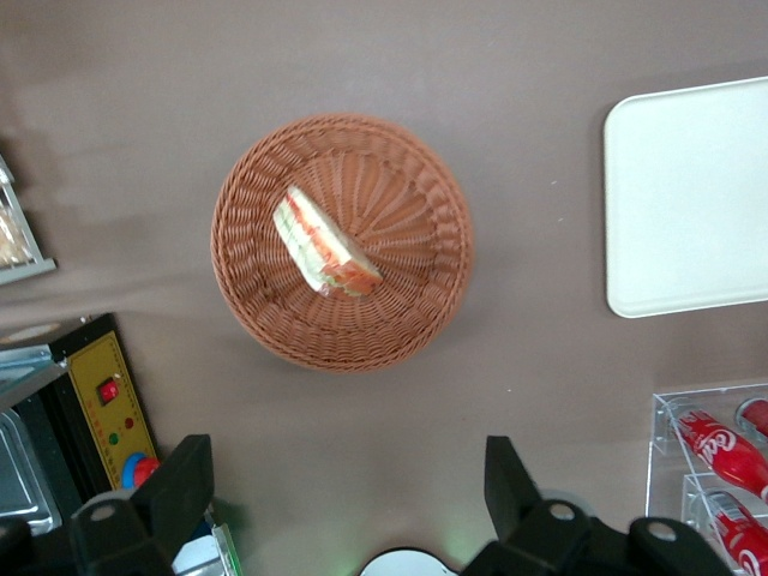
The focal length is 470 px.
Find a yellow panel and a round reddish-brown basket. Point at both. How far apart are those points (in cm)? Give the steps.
Yellow panel: at (103, 396), depth: about 54.7 cm
Round reddish-brown basket: at (437, 283), depth: about 55.7 cm
Offset across the image: about 41.7 cm
Depth offset = 55.7 - 54.7 = 1.0 cm
Total distance = sqrt(offset across the image^2 + depth offset^2) = sqrt(41.7^2 + 1.0^2) = 41.7 cm
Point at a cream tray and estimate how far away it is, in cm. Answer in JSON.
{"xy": [696, 204], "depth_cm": 55.8}
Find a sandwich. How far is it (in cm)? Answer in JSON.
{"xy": [324, 247], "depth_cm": 46.6}
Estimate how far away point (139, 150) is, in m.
0.545
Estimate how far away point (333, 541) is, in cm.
69.3
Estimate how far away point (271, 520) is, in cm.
68.3
